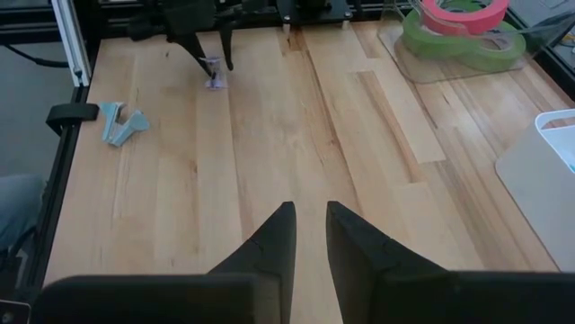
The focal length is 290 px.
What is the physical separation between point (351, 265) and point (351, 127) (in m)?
0.344

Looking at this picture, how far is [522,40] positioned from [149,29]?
0.578m

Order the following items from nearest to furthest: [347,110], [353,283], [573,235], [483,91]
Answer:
[353,283]
[573,235]
[347,110]
[483,91]

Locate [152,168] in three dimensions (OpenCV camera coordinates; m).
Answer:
(-0.162, 0.007, 0.355)

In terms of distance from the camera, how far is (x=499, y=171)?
0.371 meters

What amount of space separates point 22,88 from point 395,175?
53.2 centimetres

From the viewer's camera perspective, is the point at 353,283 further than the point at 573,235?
No

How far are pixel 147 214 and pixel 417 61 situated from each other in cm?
46.2

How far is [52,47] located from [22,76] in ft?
0.226

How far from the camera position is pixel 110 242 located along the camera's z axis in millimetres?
306

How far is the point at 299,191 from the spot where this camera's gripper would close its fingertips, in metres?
0.239

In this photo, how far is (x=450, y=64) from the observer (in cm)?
47.5

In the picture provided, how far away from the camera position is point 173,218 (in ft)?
1.058

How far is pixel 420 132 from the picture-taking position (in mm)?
404

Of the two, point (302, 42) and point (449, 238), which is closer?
point (449, 238)

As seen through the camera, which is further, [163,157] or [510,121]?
[510,121]

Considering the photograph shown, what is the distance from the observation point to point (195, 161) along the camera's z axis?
1.190 feet

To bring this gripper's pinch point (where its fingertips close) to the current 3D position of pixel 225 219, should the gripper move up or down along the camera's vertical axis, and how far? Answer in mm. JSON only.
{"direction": "down", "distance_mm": 44}

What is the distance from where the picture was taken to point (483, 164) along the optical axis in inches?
14.99

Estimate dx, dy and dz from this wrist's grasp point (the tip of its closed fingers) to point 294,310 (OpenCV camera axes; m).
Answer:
(-0.002, 0.123, 0.171)

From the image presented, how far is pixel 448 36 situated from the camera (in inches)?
17.63

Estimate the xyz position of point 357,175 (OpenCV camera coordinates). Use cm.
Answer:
(8.9, 1.6, 36.2)

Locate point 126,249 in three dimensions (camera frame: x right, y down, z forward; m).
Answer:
(-0.166, 0.090, 0.303)

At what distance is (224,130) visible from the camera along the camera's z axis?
0.390m

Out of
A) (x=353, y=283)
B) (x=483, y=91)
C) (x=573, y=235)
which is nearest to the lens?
(x=353, y=283)

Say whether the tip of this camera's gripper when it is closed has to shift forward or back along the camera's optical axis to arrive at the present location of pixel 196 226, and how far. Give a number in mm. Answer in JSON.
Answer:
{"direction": "forward", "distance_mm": 210}

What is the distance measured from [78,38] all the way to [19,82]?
108mm
